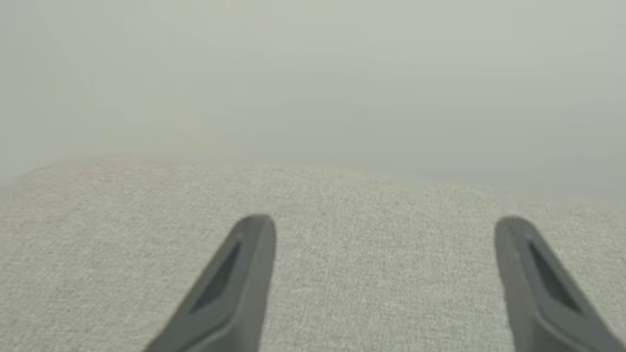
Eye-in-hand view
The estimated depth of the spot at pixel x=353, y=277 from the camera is 0.332 m.
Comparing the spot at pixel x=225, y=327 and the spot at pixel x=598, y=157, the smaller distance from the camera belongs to the spot at pixel x=225, y=327.
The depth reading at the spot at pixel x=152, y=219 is 0.403 m.
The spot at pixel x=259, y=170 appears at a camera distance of 0.479 m.
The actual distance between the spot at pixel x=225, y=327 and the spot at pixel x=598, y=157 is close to 0.736 m.
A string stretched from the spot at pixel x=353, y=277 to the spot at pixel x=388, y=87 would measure 0.453 m.
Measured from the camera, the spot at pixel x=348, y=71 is 0.749 m away.
